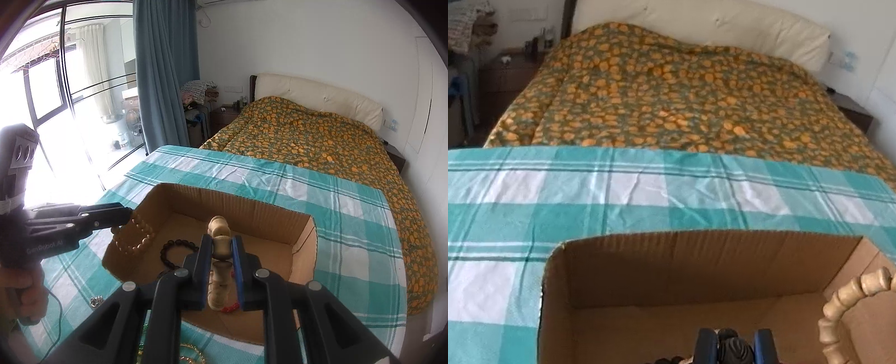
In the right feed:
Depth of the dark carved bead at (735, 355) from the viewer (centimeters)? Reply in plain English. The camera is 10.4 cm from the dark carved bead at (735, 355).
closer one? the teal checked tablecloth at (460, 273) / pixel (635, 18)
Reply in plain English. The teal checked tablecloth at (460, 273).
What's the depth of pixel (479, 203) in this frame (centimeters)? Reply in plain English. I'd say 39.7 cm.
